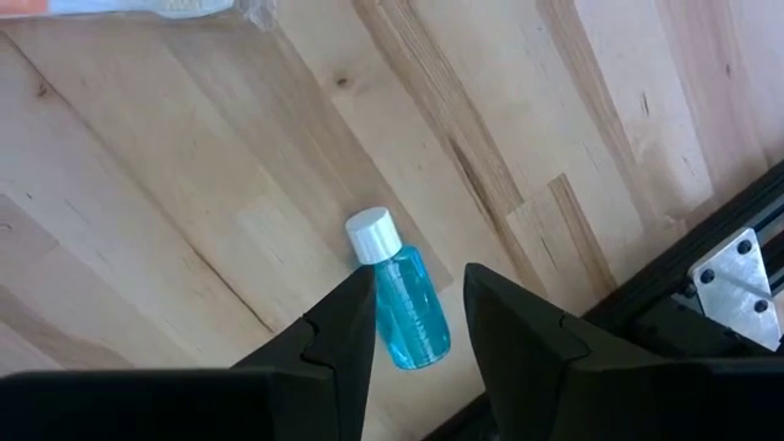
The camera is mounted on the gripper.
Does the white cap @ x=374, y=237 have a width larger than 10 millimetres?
Yes.

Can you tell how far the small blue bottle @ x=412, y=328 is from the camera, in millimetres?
Approximately 208 millimetres.

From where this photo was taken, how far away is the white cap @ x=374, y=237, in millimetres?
Approximately 188 millimetres.

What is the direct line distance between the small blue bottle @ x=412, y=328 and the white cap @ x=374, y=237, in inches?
Approximately 2.2 inches.

